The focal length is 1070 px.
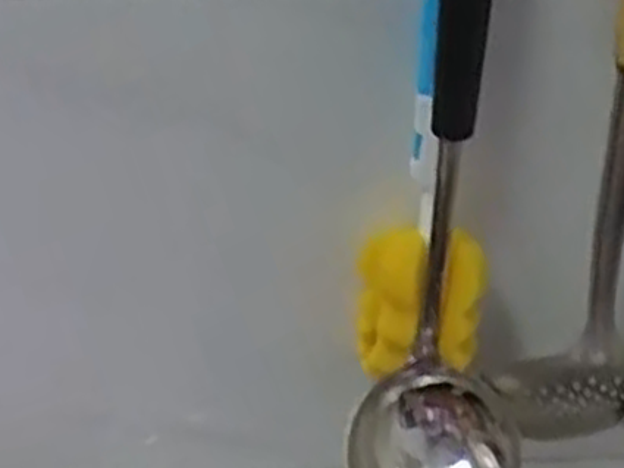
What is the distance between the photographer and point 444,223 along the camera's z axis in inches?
19.37

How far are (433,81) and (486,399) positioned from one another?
0.552 ft

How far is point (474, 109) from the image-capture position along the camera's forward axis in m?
0.452

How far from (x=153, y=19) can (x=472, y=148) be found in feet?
0.494

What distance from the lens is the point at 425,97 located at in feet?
1.517

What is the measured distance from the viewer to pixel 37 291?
0.724 m

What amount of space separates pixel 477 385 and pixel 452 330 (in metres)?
0.035

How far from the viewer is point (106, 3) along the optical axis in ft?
1.461

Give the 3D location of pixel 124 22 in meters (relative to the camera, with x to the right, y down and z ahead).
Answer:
(-0.082, -0.093, 0.461)

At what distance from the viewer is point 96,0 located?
441 millimetres

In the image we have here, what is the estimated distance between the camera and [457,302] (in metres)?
0.505

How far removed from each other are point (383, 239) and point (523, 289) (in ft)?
0.640

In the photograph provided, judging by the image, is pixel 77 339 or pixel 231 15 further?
pixel 77 339

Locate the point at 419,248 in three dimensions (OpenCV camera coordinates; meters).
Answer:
(0.050, 0.007, 0.503)

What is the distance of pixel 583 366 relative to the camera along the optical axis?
0.524 meters

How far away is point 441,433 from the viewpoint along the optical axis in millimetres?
533

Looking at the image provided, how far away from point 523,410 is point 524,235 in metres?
0.135

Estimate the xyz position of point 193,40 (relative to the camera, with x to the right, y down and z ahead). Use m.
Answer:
(-0.055, -0.090, 0.491)

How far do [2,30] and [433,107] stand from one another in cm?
19.8

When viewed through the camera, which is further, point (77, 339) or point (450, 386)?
point (77, 339)
